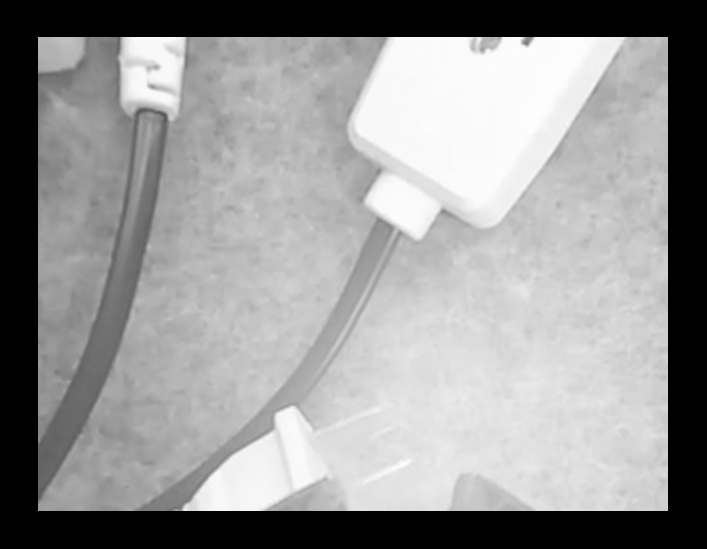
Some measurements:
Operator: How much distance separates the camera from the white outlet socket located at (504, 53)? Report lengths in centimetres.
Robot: 13.2 cm
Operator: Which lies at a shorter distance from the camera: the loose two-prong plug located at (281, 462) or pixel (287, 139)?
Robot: the loose two-prong plug located at (281, 462)
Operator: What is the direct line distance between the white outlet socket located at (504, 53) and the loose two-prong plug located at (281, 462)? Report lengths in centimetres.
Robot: 7.0 cm
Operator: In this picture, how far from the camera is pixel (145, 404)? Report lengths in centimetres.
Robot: 14.6 cm
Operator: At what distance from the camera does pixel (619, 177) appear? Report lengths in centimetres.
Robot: 14.9 cm
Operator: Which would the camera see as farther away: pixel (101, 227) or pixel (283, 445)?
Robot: pixel (101, 227)
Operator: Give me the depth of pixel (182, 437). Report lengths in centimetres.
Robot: 14.5 cm
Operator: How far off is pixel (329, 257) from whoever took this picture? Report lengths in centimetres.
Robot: 15.0 cm
